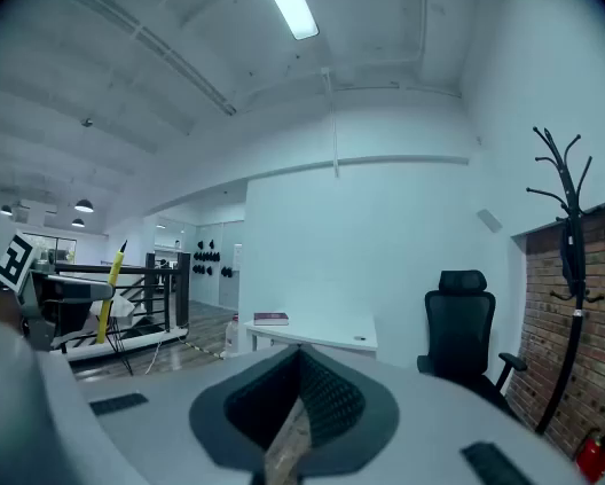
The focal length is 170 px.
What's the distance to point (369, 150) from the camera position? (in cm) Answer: 149.9
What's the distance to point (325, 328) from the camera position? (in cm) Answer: 100.6
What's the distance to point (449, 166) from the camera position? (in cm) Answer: 126.0
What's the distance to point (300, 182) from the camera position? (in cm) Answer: 176.6
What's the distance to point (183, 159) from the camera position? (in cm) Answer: 272.0
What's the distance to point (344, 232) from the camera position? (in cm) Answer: 151.2
